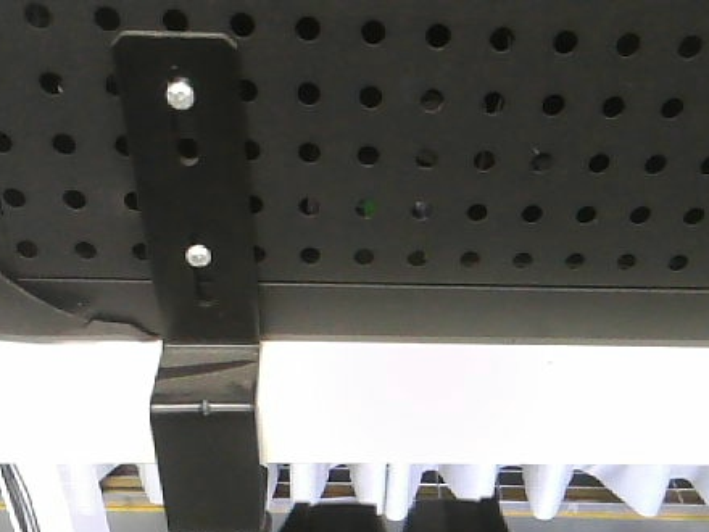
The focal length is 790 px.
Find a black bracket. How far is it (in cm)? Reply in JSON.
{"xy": [178, 79], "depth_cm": 20.5}
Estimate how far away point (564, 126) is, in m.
0.22
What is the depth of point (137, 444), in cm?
24.3
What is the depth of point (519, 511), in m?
1.33
